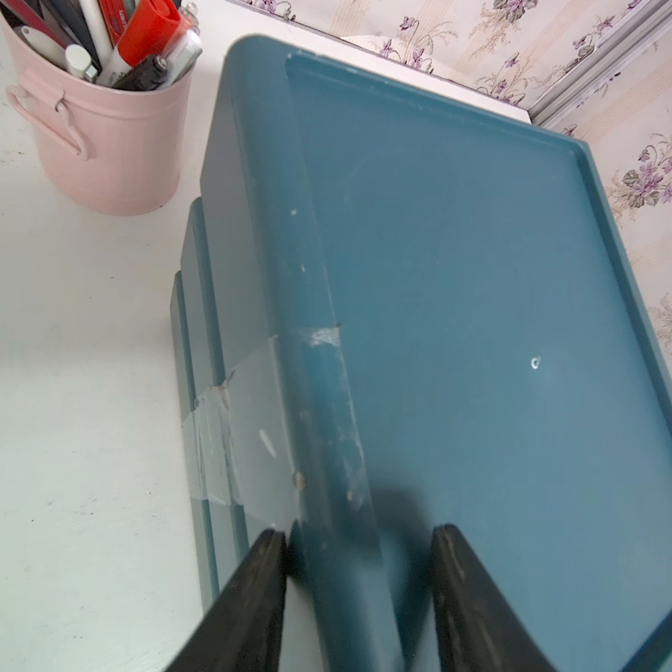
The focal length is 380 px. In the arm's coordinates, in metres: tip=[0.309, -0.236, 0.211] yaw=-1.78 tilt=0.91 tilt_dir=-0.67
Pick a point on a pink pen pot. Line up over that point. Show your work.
Pink pen pot: pixel (108, 147)
Spot straight below the gripper: (361, 544)
Gap right in the picture ~ -0.094 m
Gap up in the picture ~ 0.187 m
Picture right, in the arm's axes = (cos(yaw), sin(yaw)) = (cos(-1.78), sin(-1.78)) = (-0.208, -0.978)
Picture up, in the arm's axes = (-sin(yaw), cos(yaw)) = (0.978, -0.208)
Move = gap right * picture right + gap up * picture up = -0.094 * (-0.208, -0.978) + 0.187 * (0.978, -0.208) = (0.202, 0.053) m
New position = tip + move = (0.309, -0.236) + (0.202, 0.053) = (0.511, -0.183) m
Length of the move = sqrt(0.202**2 + 0.053**2) = 0.209 m
Lined up to begin with (within 0.02 m)? 0.209 >= 0.02, so no
